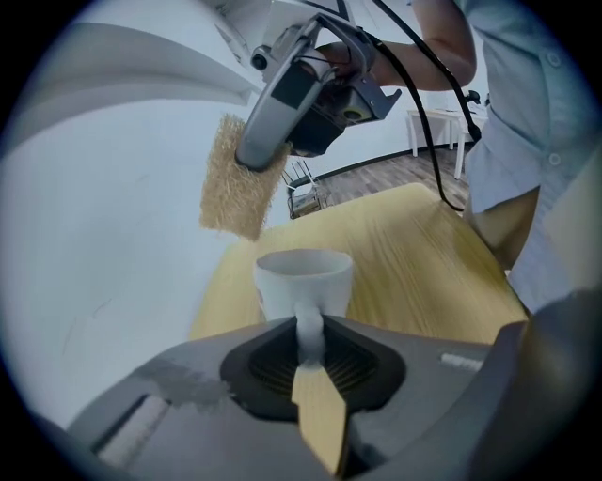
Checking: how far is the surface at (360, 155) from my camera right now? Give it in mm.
1785

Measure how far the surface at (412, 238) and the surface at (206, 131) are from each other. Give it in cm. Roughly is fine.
83

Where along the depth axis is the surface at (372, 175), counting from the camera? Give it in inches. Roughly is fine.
62

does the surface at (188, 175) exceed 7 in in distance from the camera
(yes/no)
Yes

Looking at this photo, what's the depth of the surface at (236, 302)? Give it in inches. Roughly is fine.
11

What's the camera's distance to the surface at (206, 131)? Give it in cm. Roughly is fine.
47

